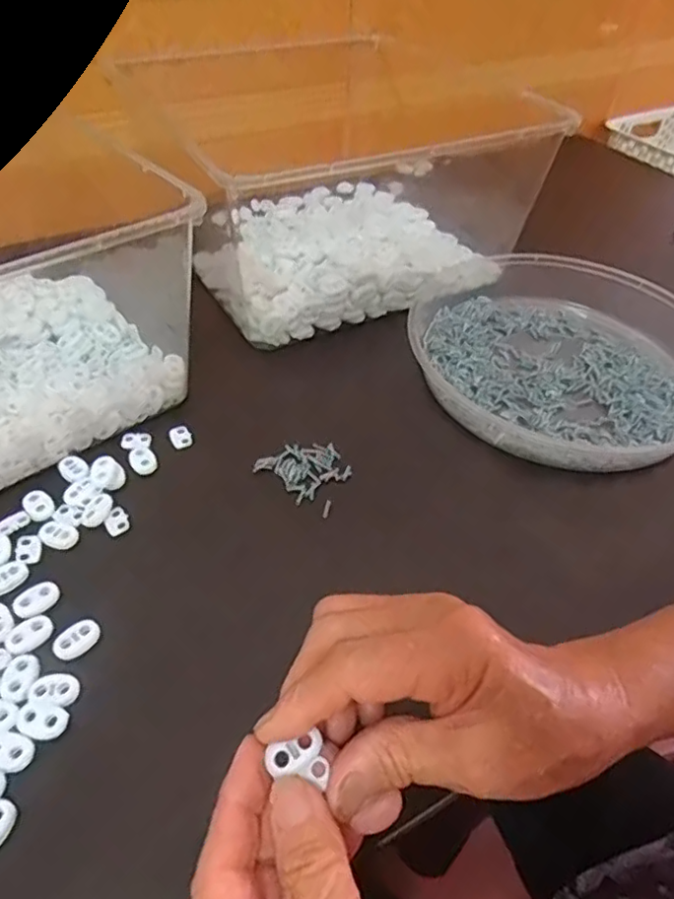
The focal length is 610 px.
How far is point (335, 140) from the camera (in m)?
0.497
